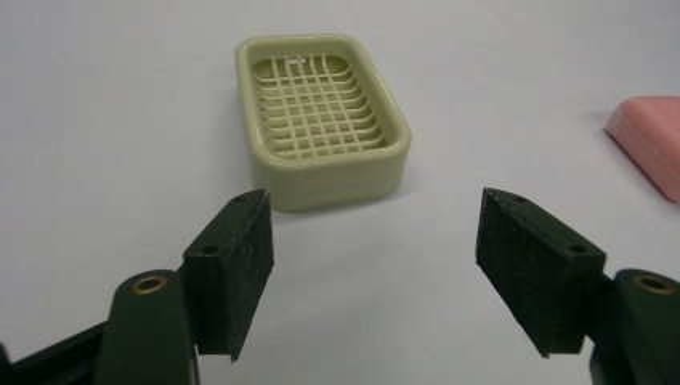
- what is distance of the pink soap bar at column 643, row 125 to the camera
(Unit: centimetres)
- 22.5 centimetres
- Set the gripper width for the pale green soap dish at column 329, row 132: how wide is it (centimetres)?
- 8.3 centimetres
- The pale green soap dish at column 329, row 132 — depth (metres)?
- 0.209 metres
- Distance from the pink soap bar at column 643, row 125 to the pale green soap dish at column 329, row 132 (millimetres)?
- 205 millimetres
